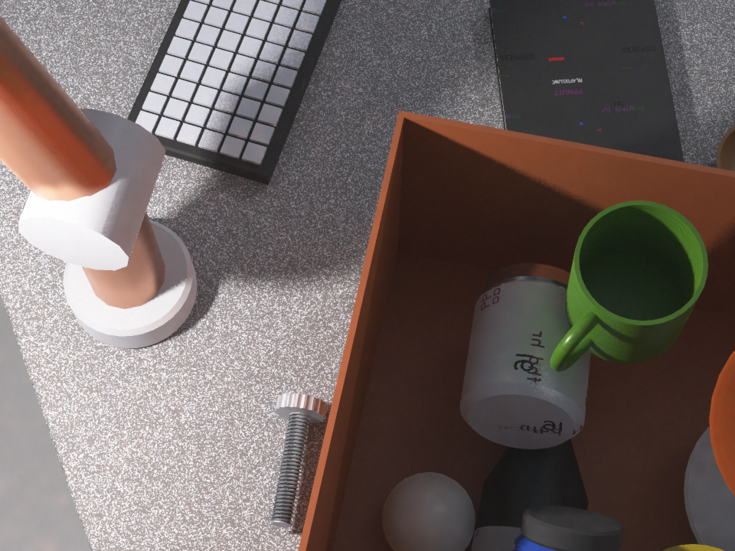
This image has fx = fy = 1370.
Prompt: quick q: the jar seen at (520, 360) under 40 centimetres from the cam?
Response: No.

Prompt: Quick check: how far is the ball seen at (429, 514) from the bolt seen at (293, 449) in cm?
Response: 12.2

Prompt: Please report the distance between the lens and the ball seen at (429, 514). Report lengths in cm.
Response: 95.0

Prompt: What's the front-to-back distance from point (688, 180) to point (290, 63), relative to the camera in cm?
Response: 25.4

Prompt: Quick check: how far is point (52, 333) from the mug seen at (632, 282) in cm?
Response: 45.2

